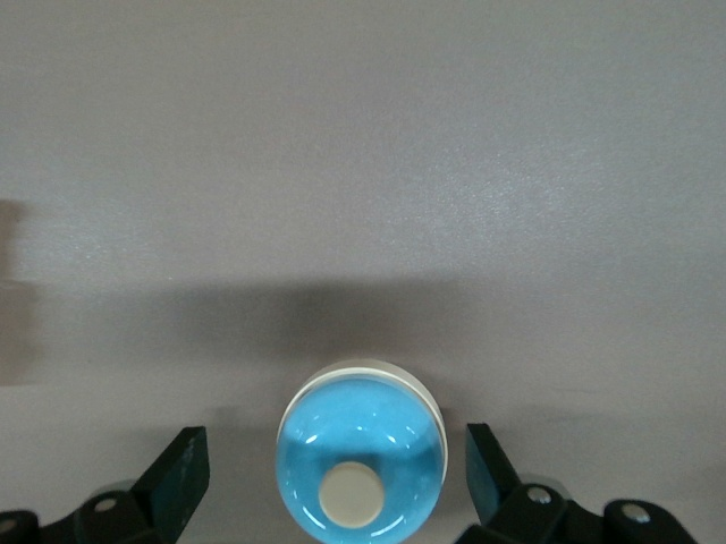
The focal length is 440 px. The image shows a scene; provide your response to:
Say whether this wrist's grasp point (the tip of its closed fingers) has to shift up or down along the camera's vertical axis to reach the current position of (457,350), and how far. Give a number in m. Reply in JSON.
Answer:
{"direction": "up", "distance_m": 0.030}

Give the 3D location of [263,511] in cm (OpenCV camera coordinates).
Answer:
(-4.1, 9.6, 17.6)

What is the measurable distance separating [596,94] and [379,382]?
131 millimetres

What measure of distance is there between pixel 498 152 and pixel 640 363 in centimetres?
9.5

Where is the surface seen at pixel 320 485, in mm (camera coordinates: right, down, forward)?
(-14, 65, 134)

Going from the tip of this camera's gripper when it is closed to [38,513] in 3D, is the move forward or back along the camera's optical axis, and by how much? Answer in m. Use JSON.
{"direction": "forward", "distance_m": 0.019}

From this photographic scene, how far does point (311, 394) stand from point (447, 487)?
69mm

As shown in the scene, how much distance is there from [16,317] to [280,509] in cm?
13.5

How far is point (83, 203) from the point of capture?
177 millimetres

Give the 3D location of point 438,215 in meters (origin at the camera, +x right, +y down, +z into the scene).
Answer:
(0.028, -0.022, 0.166)

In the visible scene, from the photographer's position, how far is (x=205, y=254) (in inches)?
6.86

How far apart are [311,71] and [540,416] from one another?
0.159 m

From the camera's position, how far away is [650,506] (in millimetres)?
96

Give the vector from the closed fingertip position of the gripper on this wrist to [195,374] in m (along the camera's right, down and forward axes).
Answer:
(-0.058, -0.019, 0.012)

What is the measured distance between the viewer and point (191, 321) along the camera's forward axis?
17.6 cm

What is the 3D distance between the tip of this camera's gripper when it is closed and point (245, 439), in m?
0.040

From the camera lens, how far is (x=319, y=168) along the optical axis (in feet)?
0.555

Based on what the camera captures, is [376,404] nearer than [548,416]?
Yes

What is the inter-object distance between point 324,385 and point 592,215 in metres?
0.116

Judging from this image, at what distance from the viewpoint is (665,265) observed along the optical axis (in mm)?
160

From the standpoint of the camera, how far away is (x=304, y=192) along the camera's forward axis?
170mm

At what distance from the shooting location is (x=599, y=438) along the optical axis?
0.165 metres

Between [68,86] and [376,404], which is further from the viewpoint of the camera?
[68,86]

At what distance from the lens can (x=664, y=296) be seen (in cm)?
16.1
